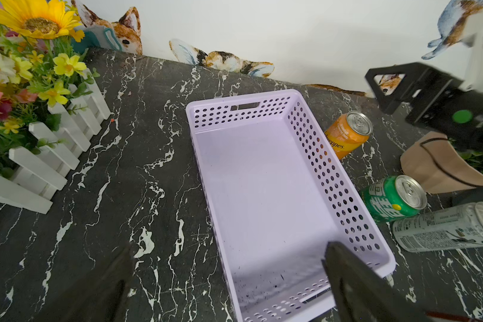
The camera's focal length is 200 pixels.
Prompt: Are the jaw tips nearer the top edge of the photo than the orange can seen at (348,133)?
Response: No.

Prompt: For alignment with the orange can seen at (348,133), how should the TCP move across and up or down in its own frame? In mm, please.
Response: You'd move 228 mm to the right and 78 mm down.

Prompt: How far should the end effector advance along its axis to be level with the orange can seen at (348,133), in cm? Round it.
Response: Estimated 29 cm.

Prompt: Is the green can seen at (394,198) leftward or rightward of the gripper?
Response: Looks like right.

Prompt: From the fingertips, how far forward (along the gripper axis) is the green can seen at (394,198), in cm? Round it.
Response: Roughly 19 cm.

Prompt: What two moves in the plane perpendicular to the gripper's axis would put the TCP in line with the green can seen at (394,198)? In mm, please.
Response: Aligning the claw with the green can seen at (394,198) in the gripper's own frame takes 267 mm to the right and 142 mm down.

